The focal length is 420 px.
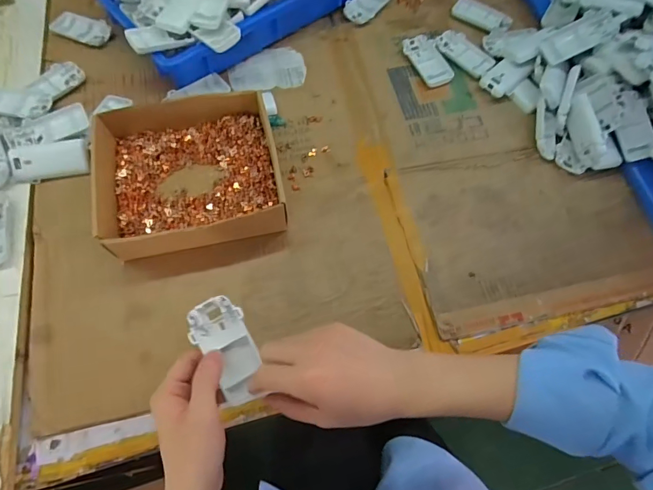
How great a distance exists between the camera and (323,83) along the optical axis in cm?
61.5

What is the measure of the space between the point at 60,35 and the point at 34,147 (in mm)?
228

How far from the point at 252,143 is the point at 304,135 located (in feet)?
0.255

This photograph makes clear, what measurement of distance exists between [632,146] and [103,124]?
663mm

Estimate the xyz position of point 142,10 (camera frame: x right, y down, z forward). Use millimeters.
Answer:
(-250, -319, 565)

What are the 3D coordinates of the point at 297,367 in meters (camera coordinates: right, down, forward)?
(-0.022, 0.096, 0.324)

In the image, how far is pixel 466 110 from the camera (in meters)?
0.587

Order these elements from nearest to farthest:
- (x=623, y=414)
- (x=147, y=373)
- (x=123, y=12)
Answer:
(x=623, y=414), (x=147, y=373), (x=123, y=12)

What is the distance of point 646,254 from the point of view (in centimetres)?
51.8

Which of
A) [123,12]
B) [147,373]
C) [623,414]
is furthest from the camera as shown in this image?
[123,12]

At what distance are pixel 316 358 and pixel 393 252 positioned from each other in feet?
0.746

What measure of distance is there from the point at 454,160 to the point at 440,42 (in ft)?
0.667

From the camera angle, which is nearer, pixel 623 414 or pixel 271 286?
pixel 623 414

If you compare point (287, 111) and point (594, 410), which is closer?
point (594, 410)

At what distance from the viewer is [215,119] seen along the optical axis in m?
0.548

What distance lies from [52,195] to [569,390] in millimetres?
605

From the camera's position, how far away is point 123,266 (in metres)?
0.503

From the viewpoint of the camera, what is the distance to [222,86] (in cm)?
60.2

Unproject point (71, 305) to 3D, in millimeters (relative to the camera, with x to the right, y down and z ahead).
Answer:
(-298, 71, 485)

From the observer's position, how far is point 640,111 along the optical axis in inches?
20.80

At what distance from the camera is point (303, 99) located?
60.4 centimetres

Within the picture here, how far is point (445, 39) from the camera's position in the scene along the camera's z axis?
629mm
